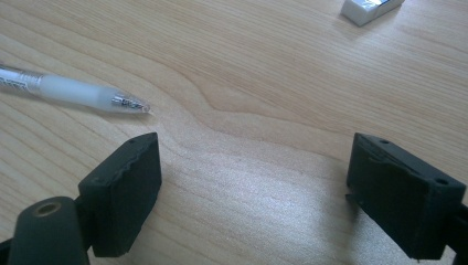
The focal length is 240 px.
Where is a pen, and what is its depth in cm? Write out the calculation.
Position in the image: (71, 92)
Opposite edges: (71, 102), (76, 81)
Span in the image = sqrt((76 - 71)**2 + (102 - 81)**2) = 22 px
Physical span ~ 1.1 cm
Distance from the camera = focal length * physical span / span in the image = 240 * 1.1 / 22 = 12.0 cm
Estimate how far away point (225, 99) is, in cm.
12.3
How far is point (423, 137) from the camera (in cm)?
11.2
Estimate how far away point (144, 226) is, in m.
0.09
